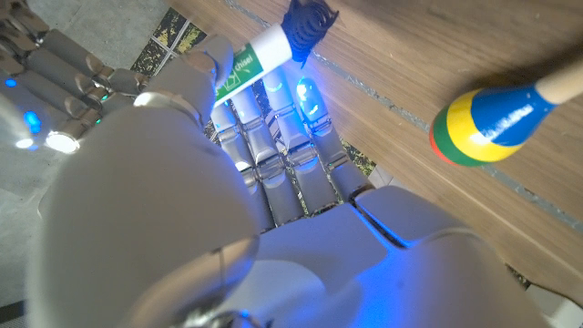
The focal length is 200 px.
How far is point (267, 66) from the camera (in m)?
0.126
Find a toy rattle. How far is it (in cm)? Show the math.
Position in the image: (486, 123)
Endpoints: (502, 87), (520, 148)
Span in pixels = √((520 - 502)² + (148 - 87)²) = 64 px
Real span ≈ 4.2 cm
Distance from the camera = focal length · real span / span in pixels = 200 · 4.2 / 64 = 13.1 cm
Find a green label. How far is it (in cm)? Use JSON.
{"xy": [254, 61], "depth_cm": 12.4}
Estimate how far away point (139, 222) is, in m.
0.041
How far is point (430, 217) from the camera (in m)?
0.066
